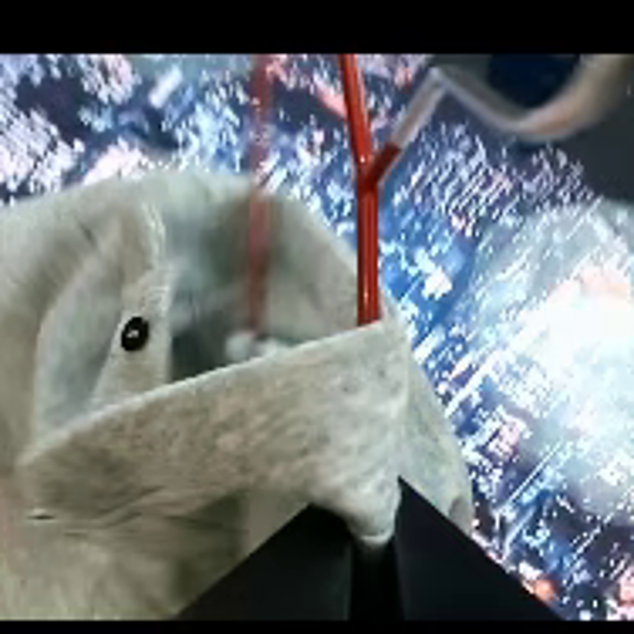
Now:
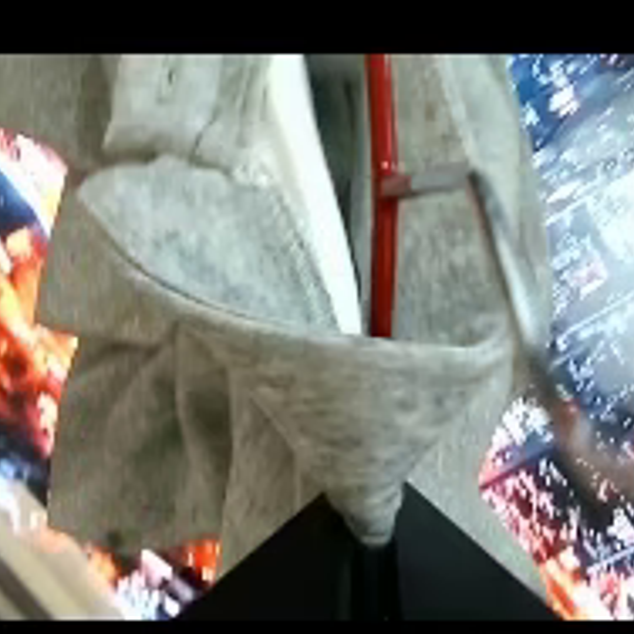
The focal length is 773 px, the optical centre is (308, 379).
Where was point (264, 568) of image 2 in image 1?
on the gripper
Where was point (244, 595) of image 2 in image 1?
on the gripper
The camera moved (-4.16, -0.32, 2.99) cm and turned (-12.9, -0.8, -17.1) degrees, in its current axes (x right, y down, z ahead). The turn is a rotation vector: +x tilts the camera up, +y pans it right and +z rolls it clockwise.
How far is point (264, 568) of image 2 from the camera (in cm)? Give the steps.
In image 1: it moves with the camera, so can't triangulate
Depth: about 11.7 cm
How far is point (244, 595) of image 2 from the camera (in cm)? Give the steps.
In image 1: it moves with the camera, so can't triangulate
Depth: about 10.9 cm
